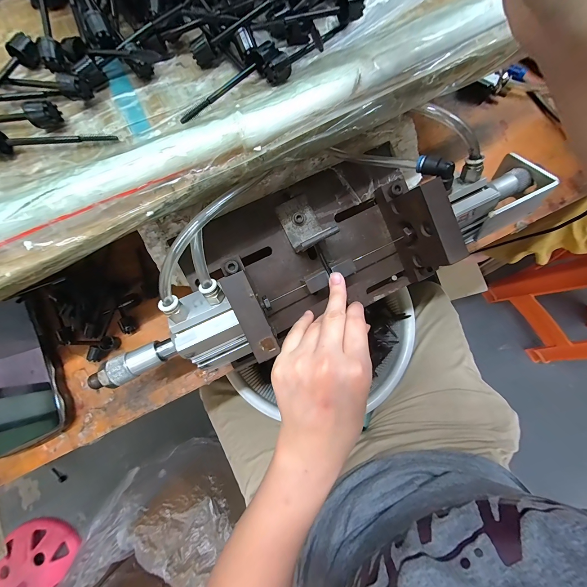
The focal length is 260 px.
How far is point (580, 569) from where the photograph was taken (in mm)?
161

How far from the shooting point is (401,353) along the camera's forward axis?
0.474 metres

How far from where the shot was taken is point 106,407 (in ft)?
0.919

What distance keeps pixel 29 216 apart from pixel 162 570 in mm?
633

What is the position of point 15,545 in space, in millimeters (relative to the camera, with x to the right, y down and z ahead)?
(-872, 789, 821)

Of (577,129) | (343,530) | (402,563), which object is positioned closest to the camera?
(577,129)

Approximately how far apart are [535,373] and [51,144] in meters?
1.459

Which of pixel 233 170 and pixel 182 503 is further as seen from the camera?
pixel 182 503

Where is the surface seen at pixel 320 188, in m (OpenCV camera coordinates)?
(0.027, -0.108, 0.268)

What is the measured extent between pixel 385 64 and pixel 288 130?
8.3 cm

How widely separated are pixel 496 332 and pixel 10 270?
136.1cm

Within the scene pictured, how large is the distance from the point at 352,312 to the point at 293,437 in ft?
0.345

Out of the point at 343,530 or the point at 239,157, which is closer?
the point at 239,157

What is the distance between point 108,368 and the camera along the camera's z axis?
8.50 inches

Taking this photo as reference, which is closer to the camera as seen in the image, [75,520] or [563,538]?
[563,538]

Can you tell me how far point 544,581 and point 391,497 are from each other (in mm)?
145

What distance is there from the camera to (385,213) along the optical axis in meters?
0.272

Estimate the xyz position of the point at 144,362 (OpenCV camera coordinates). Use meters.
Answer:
(-0.125, 0.058, 0.220)

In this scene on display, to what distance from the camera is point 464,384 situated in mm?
410

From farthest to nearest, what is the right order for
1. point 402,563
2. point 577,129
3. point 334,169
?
point 334,169 → point 402,563 → point 577,129

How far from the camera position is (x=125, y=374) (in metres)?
0.219

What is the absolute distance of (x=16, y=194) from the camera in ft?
0.534

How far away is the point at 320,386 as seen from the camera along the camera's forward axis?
17.2 cm
